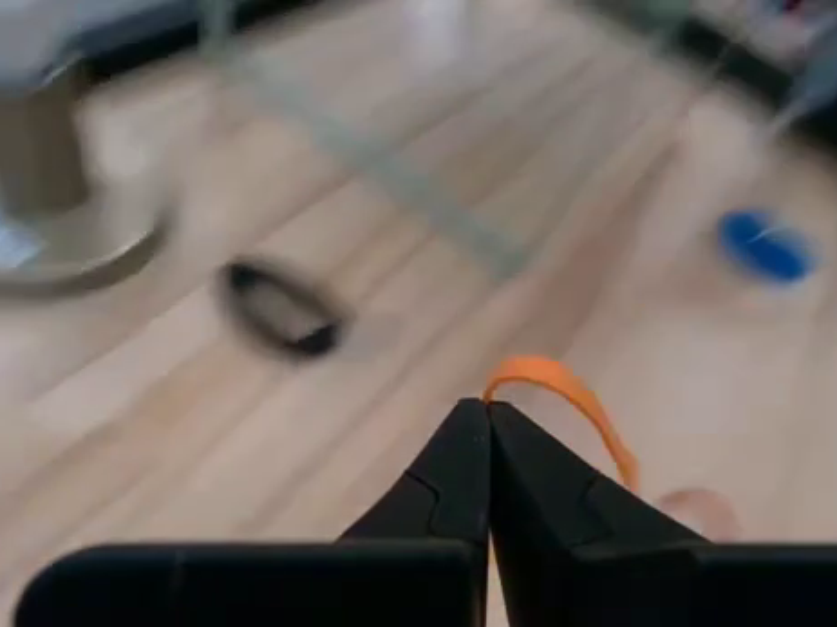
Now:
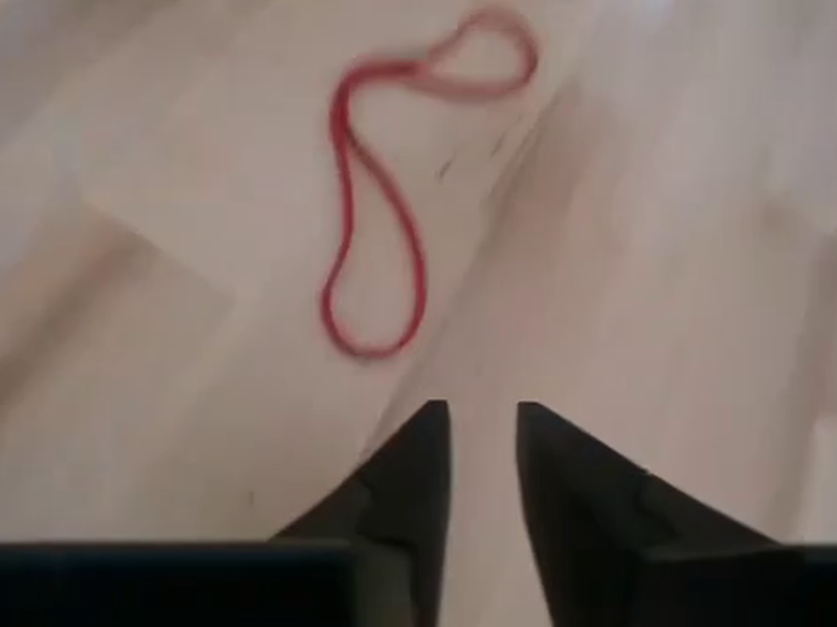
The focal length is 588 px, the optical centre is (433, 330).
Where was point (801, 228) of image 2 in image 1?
out of view
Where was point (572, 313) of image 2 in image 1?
out of view
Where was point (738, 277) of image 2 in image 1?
out of view
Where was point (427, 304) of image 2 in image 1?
out of view
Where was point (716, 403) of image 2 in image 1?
out of view
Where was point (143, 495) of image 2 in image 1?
out of view
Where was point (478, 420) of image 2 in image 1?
out of view
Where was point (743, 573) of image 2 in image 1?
on the gripper
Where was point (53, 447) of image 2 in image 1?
out of view
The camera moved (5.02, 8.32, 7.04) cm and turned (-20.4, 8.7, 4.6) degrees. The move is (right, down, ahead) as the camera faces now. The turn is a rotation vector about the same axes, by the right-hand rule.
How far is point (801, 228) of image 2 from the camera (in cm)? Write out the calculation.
Same point in image 1: out of view, so can't triangulate
Depth ≈ 23.2 cm
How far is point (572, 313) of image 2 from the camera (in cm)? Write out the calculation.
Same point in image 1: out of view, so can't triangulate
Depth ≈ 18.2 cm
